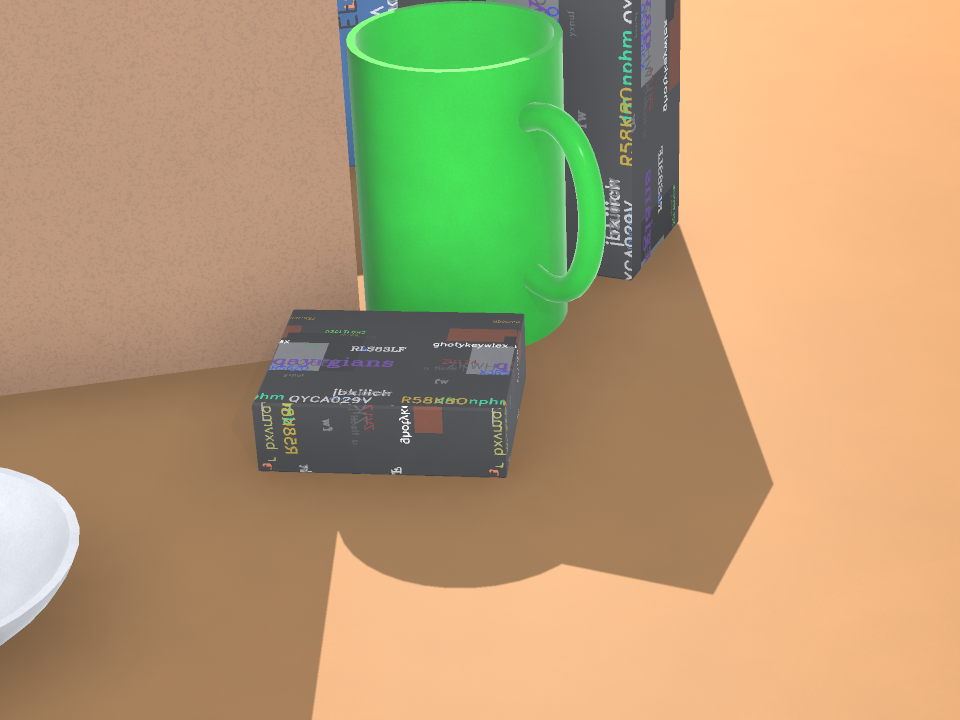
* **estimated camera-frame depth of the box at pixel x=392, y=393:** 67 cm
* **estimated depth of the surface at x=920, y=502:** 65 cm
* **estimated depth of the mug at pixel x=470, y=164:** 72 cm
